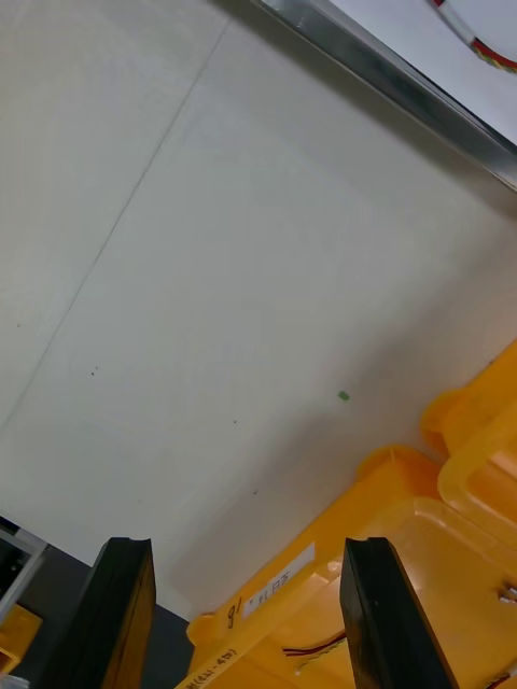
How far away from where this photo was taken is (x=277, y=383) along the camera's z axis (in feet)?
0.976

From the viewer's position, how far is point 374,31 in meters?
0.218

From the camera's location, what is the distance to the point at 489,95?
0.735ft

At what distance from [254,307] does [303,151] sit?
0.319 feet

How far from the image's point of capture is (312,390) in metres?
0.298

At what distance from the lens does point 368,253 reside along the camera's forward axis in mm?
259

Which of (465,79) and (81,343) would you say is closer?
(465,79)

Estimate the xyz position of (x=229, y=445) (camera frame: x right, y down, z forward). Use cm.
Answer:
(-1.5, 7.6, 32.1)

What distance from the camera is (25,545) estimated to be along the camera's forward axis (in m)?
0.629

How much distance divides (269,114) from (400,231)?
0.101 m

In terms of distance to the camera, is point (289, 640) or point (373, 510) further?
point (289, 640)

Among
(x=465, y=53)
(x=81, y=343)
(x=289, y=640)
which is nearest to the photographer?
(x=465, y=53)

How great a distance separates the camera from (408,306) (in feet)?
0.887

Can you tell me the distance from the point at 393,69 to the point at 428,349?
0.166m

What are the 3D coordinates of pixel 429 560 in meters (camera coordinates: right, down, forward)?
(0.147, 0.177, 0.345)

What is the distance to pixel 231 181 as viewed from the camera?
0.250 m

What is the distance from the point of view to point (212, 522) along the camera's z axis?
35.7 centimetres

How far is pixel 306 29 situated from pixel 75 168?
0.150 m

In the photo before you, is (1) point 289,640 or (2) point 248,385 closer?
(2) point 248,385

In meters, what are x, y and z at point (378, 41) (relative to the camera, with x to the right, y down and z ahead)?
(0.067, -0.158, 0.219)

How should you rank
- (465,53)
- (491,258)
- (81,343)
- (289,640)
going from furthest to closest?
1. (289,640)
2. (81,343)
3. (491,258)
4. (465,53)

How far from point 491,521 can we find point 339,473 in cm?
10.7

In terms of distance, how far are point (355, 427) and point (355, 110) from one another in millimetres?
206
